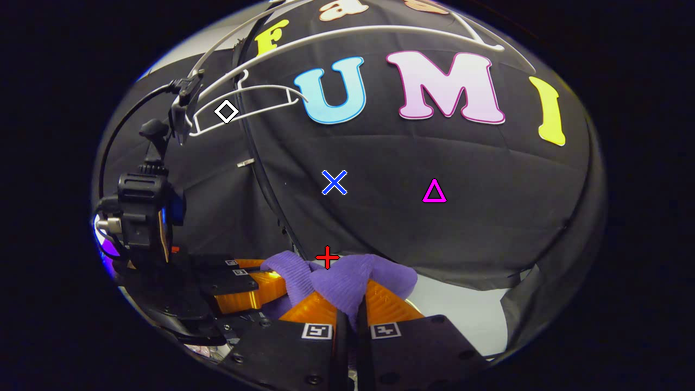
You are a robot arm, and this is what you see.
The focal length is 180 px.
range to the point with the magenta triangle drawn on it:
58.1 centimeters
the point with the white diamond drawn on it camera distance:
68.4 centimeters
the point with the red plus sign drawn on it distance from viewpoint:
130.7 centimeters
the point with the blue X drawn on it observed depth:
81.4 centimeters
